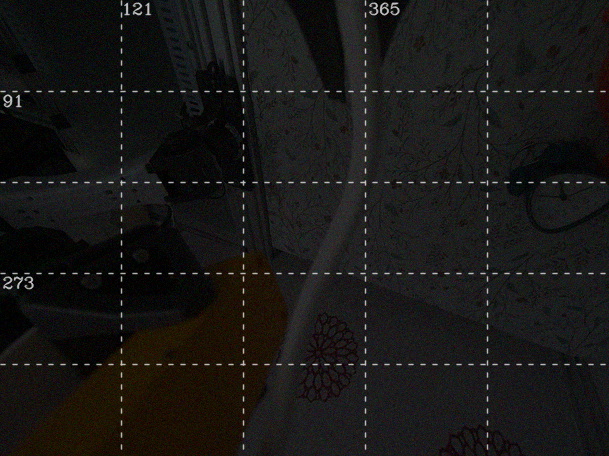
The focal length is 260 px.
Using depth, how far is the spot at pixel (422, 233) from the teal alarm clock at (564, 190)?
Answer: Straight line: 205mm.
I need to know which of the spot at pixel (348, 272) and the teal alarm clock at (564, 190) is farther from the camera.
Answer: That's the spot at pixel (348, 272).
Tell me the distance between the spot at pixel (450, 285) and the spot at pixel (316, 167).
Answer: The distance is about 339mm.
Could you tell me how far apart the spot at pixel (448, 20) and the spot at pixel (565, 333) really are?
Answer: approx 558mm
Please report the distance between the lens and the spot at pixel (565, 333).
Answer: Around 421mm.
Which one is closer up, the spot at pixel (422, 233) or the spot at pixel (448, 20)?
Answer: The spot at pixel (448, 20) sits closer.
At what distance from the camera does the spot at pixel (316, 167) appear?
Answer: Depth: 450mm.
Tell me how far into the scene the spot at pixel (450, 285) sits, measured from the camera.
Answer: 471mm or so.
